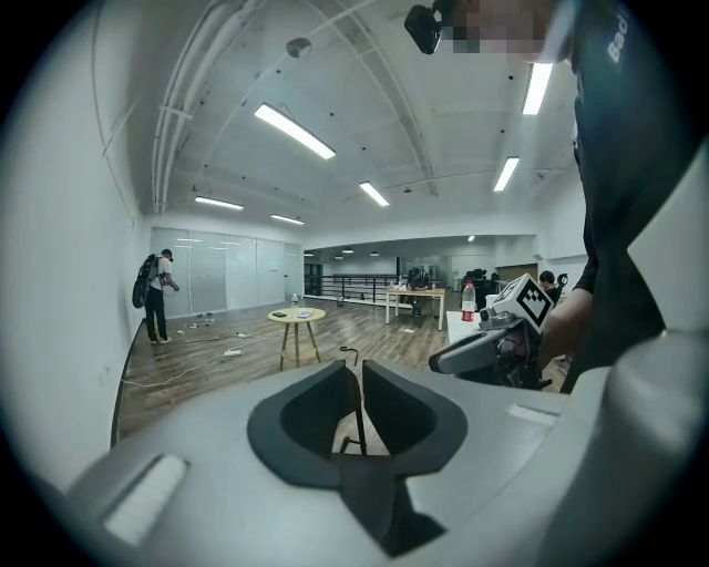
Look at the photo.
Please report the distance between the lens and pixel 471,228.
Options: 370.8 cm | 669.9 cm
370.8 cm
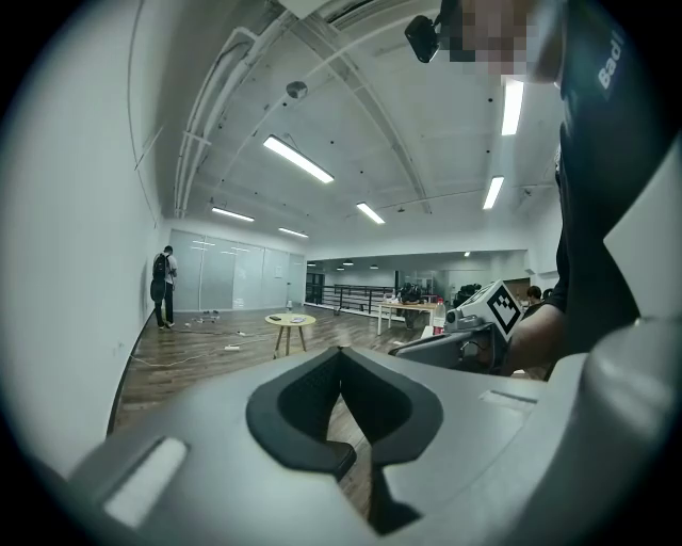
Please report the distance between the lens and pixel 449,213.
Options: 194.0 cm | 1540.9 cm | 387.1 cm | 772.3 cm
387.1 cm
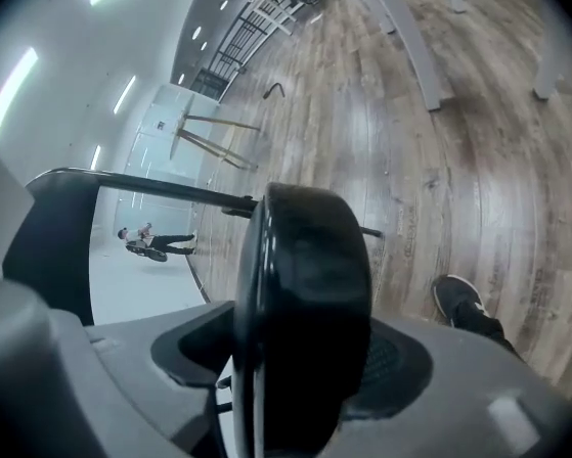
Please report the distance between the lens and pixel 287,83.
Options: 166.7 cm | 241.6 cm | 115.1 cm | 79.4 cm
115.1 cm
